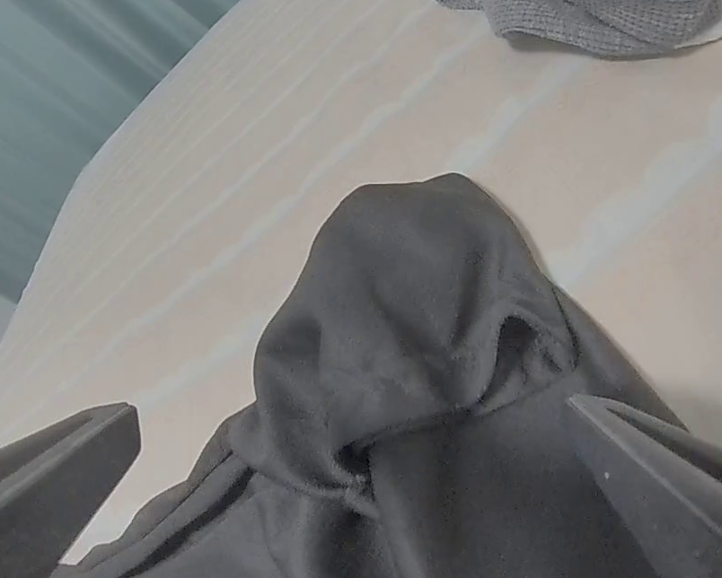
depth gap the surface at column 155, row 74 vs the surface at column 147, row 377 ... 101.7 cm
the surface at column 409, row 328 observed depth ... 13.6 cm
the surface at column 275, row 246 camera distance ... 27.1 cm
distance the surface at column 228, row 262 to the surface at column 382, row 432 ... 20.0 cm
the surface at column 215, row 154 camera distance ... 42.7 cm
